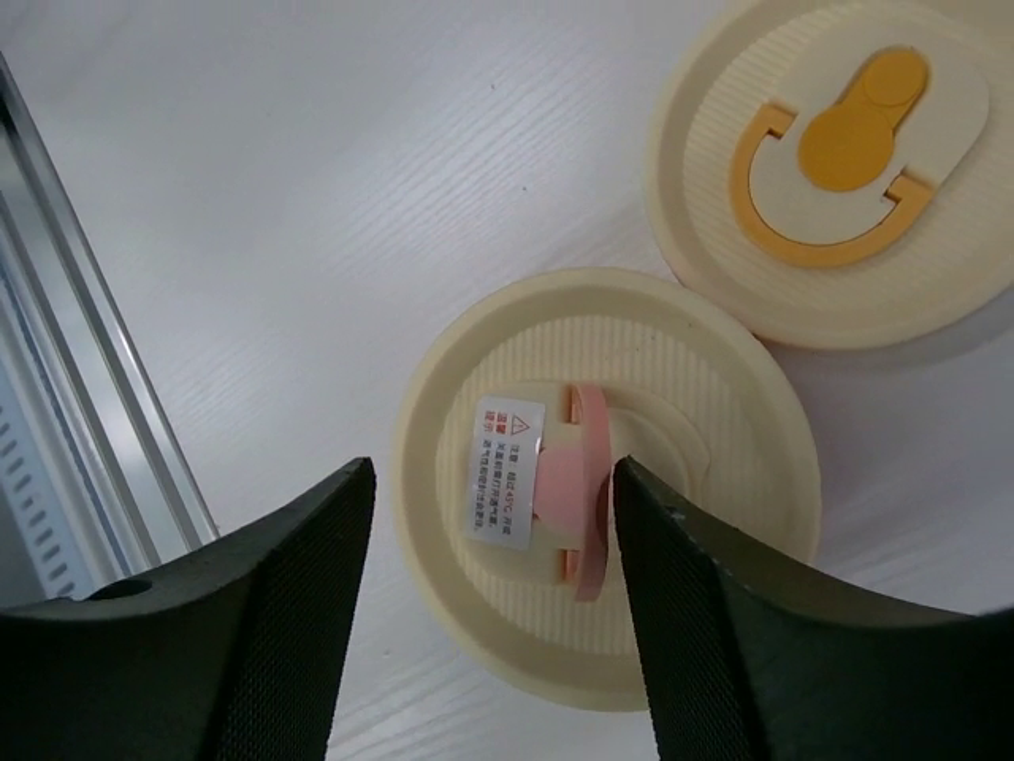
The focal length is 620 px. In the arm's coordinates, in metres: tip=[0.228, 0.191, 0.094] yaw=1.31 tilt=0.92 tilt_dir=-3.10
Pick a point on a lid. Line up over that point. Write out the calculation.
Lid: pixel (575, 371)
Where the gripper would land: (519, 460)
Gap right in the image ≈ 0.015 m
Gap up in the image ≈ 0.025 m
Image right, in the arm's axes = (cos(yaw), sin(yaw)) = (cos(1.31), sin(1.31)) = (0.258, 0.966)
Image up, in the arm's axes = (-sin(yaw), cos(yaw)) = (-0.966, 0.258)
Move = gap right × image right + gap up × image up = 0.015 × (0.258, 0.966) + 0.025 × (-0.966, 0.258) = (-0.020, 0.021) m
New position = tip + move = (0.228, 0.191) + (-0.020, 0.021) = (0.208, 0.212) m
Length of the move = √((-0.020)² + 0.021²) = 0.029 m
Lined up already (within 0.02 m)? 0.029 ≥ 0.02, so no
